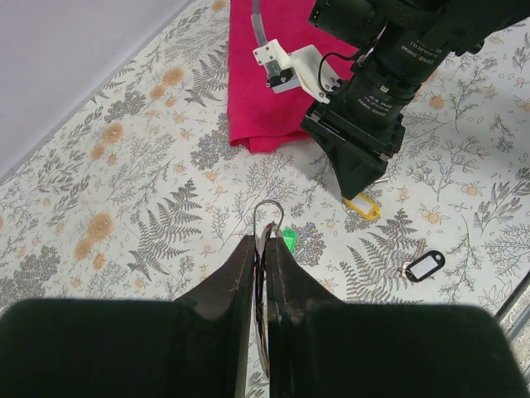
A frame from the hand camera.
gripper opening for the black-framed key tag at pixel (431, 261) - 0.022 m
the black-framed key tag at pixel (431, 261) length estimate - 0.049 m
true distance the yellow key tag at pixel (361, 203) to the green tag at pixel (290, 234) - 0.099 m
